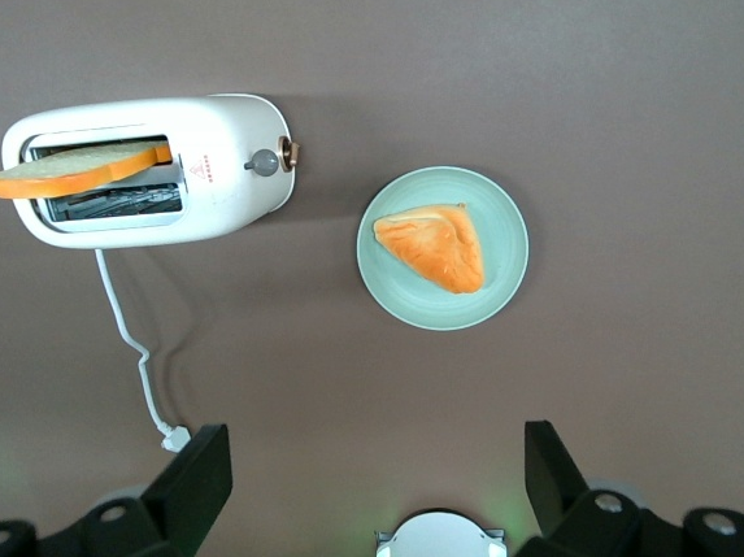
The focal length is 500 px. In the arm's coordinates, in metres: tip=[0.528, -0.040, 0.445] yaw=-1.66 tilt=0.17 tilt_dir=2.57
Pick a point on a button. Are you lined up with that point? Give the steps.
Button: pixel (262, 161)
Where the gripper would land: (436, 187)
Offset right in the picture ≈ -0.147 m
Offset up in the picture ≈ 0.047 m
Picture right, in the arm's axes = (cos(yaw), sin(yaw)) = (cos(-1.66), sin(-1.66)) = (-0.089, -0.996)
Picture up, in the arm's axes = (-sin(yaw), cos(yaw)) = (0.996, -0.089)
Move = offset right × picture right + offset up × picture up = -0.147 × (-0.089, -0.996) + 0.047 × (0.996, -0.089) = (0.060, 0.142) m
Goal = tip + move = (0.528, -0.040) + (0.060, 0.142) = (0.588, 0.102) m
Distance to move = √(0.060² + 0.142²) = 0.154 m
Lined up (within 0.02 m)? 0.154 ≥ 0.02, so no
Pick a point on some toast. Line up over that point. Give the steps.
Toast: pixel (77, 166)
Where the gripper would land: (436, 187)
Offset right in the picture ≈ -0.278 m
Offset up in the picture ≈ 0.050 m
Picture right, in the arm's axes = (cos(yaw), sin(yaw)) = (cos(-1.66), sin(-1.66)) = (-0.089, -0.996)
Picture up, in the arm's axes = (-sin(yaw), cos(yaw)) = (0.996, -0.089)
Move = offset right × picture right + offset up × picture up = -0.278 × (-0.089, -0.996) + 0.050 × (0.996, -0.089) = (0.075, 0.272) m
Goal = tip + move = (0.528, -0.040) + (0.075, 0.272) = (0.603, 0.232) m
Distance to move = √(0.075² + 0.272²) = 0.282 m
Lined up before the move (within 0.02 m)? 0.282 ≥ 0.02, so no
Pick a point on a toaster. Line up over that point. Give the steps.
Toaster: pixel (233, 182)
Where the gripper would land: (436, 187)
Offset right in the picture ≈ -0.170 m
Offset up in the picture ≈ 0.031 m
Picture right, in the arm's axes = (cos(yaw), sin(yaw)) = (cos(-1.66), sin(-1.66)) = (-0.089, -0.996)
Picture up, in the arm's axes = (-sin(yaw), cos(yaw)) = (0.996, -0.089)
Move = offset right × picture right + offset up × picture up = -0.170 × (-0.089, -0.996) + 0.031 × (0.996, -0.089) = (0.046, 0.167) m
Goal = tip + move = (0.528, -0.040) + (0.046, 0.167) = (0.574, 0.127) m
Distance to move = √(0.046² + 0.167²) = 0.173 m
Lined up before the move (within 0.02 m)? 0.173 ≥ 0.02, so no
